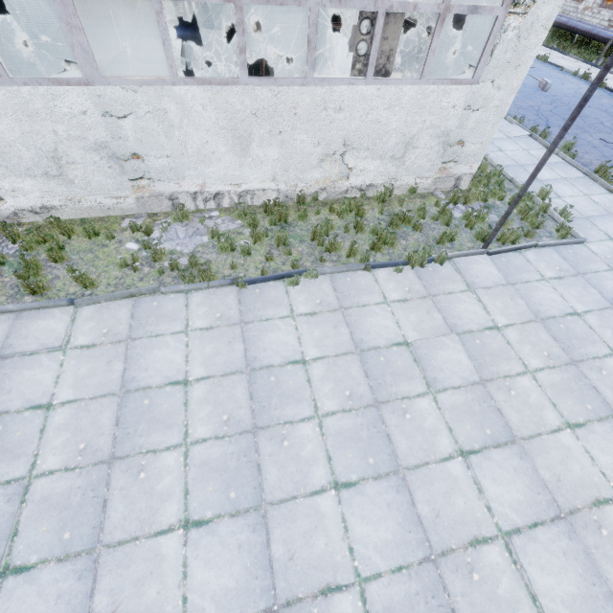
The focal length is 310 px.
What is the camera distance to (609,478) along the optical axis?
4570mm

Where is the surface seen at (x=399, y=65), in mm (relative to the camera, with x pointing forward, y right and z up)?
(11617, 3540, 9130)

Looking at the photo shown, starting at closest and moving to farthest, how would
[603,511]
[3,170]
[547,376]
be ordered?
[603,511] → [547,376] → [3,170]

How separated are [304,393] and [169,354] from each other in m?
2.45

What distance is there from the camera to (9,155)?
6.12m

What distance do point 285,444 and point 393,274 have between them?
14.1ft

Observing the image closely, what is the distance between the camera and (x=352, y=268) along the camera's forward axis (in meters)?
6.85

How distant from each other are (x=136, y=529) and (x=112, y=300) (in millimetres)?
3954

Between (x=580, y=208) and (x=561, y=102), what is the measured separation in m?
10.1

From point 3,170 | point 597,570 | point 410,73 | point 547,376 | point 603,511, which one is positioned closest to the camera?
point 597,570

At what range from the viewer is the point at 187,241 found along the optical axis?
713 centimetres

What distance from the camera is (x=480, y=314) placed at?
6.37m

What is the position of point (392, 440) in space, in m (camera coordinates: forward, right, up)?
(4.71, 1.32, -2.05)

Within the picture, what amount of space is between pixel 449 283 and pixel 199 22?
10.3m

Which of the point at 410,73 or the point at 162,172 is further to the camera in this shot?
the point at 410,73

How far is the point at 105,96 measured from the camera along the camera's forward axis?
5734 mm

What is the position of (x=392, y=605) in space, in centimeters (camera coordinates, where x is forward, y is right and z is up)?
(357, 100, -348)

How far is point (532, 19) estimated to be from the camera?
630 cm

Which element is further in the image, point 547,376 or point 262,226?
point 262,226

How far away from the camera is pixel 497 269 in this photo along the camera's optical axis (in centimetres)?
720

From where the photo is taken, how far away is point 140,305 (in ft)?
19.6

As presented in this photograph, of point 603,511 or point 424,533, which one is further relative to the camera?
point 603,511

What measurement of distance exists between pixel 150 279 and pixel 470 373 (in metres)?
6.49
